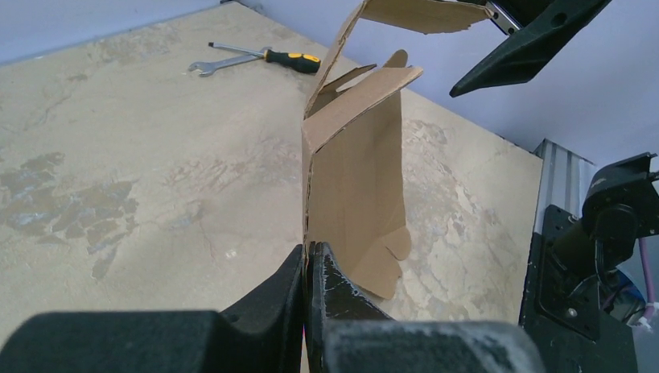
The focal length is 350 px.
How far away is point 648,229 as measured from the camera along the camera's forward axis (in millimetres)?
342

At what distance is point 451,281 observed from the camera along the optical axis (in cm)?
39.2

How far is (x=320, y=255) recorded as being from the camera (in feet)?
0.43

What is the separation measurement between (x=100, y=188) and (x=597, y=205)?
1.736 ft

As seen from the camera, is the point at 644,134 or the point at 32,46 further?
the point at 644,134

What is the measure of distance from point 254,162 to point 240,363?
411mm

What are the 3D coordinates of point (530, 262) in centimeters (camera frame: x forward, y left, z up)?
(43.8, -25.7, -9.7)

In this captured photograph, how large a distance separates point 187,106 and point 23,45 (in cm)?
25.2

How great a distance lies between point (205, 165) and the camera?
420 millimetres

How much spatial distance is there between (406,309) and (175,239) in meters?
0.24

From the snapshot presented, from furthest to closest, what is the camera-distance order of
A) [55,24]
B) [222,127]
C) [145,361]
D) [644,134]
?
[644,134], [55,24], [222,127], [145,361]

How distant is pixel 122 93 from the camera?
473mm

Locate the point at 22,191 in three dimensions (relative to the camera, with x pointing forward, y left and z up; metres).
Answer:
(0.341, 0.304, -0.005)

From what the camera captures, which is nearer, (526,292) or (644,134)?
(526,292)

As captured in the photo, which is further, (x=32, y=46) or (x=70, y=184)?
(x=32, y=46)

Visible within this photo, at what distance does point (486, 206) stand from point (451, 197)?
2.12 inches

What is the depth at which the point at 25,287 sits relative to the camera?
0.935 ft

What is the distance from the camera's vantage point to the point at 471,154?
0.57 metres

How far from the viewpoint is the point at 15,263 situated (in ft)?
0.97

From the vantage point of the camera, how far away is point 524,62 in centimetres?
27.1

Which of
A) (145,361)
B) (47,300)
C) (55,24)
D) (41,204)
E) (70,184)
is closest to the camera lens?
(145,361)

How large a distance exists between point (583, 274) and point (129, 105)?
0.61m

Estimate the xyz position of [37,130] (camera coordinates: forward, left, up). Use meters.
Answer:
(0.397, 0.335, 0.065)
